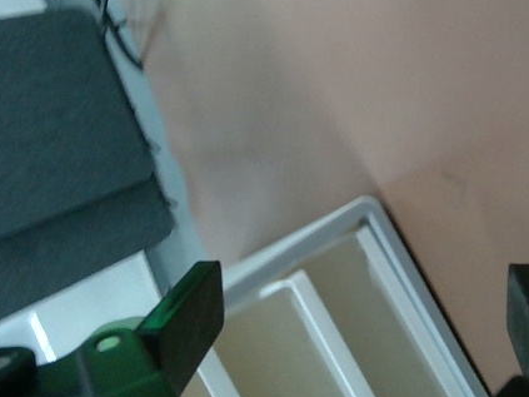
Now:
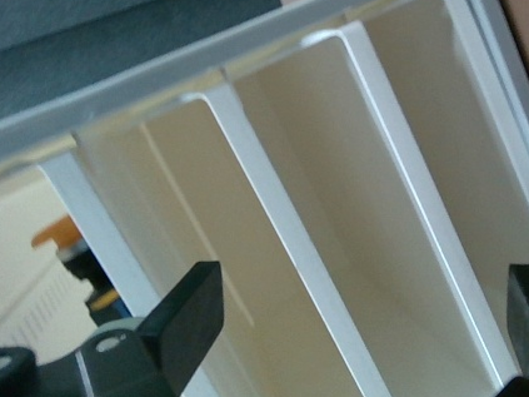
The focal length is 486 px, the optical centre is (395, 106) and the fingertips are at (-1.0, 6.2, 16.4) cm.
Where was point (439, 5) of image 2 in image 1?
[355, 244]
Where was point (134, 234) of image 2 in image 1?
out of view
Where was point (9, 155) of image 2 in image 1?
out of view
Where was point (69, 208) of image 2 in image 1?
out of view
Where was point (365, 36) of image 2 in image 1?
[308, 280]
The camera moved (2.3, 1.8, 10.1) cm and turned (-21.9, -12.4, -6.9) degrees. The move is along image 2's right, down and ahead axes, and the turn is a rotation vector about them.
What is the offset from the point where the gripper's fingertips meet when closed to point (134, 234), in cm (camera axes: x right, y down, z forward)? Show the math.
Same point in image 1: out of view, so can't triangulate
Depth ~ 21.4 cm
Right of the camera = (x - centre x) * depth / focal length = (134 - 395) * 21.4 / 486 = -11.5 cm
Down from the camera = (y - centre y) * depth / focal length = (234 - 106) * 21.4 / 486 = 5.6 cm
From the fingertips = (right, down, depth) - fingertips = (-11.5, 5.6, 21.4) - (-1.0, 6.2, 16.4) = (-10.5, -0.6, 5.0) cm
Is that point where the fingertips would close? no
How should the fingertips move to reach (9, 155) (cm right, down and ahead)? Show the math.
Same point in image 1: out of view, so can't triangulate
Depth ~ 18.3 cm
Right of the camera ~ -14.7 cm
Down from the camera ~ 1.9 cm
From the fingertips = (right, down, depth) - fingertips = (-14.7, 1.9, 18.3) - (-1.0, 6.2, 16.4) = (-13.7, -4.3, 1.9) cm
Is that point where the fingertips would close? no
